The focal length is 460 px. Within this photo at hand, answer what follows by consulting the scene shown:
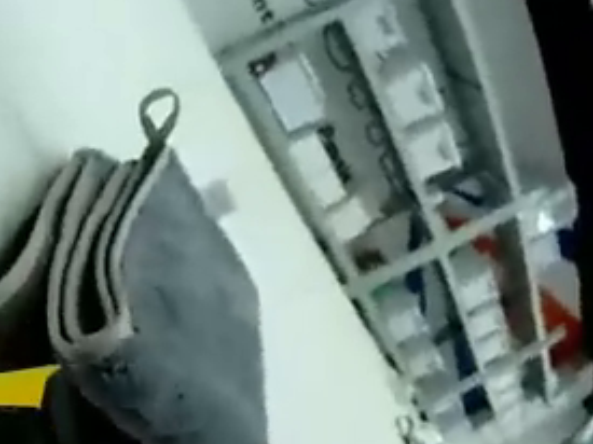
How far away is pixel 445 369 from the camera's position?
12.221 feet

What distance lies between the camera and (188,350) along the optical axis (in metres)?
0.18

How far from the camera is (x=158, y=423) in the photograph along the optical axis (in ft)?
0.47

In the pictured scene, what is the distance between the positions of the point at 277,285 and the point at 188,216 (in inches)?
16.39

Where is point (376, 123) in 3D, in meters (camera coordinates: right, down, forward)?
(0.534, -0.657, 2.997)

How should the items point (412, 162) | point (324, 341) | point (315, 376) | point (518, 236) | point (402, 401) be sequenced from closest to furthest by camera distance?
point (315, 376) → point (324, 341) → point (402, 401) → point (412, 162) → point (518, 236)

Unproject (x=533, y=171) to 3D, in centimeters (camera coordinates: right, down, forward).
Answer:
(174.8, -34.6, 304.9)

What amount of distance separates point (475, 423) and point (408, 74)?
385.2cm

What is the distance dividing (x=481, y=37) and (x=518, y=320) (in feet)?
8.12

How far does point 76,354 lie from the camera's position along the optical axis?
0.423 feet

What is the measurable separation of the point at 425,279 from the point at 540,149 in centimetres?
145.1

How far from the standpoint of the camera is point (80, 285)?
0.16 metres

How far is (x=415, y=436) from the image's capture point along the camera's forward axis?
1076 mm

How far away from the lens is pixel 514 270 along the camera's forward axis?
328.0 centimetres

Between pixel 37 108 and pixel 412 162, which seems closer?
pixel 37 108

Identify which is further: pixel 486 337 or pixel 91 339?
pixel 486 337

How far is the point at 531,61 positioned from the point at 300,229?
2713 millimetres

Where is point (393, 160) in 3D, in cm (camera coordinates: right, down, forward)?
(68.0, -42.8, 314.8)

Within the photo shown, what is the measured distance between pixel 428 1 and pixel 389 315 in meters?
2.20

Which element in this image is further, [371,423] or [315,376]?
[371,423]

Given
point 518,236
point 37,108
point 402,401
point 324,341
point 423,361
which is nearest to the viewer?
point 37,108

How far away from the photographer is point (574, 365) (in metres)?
4.36

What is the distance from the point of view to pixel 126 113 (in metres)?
0.40
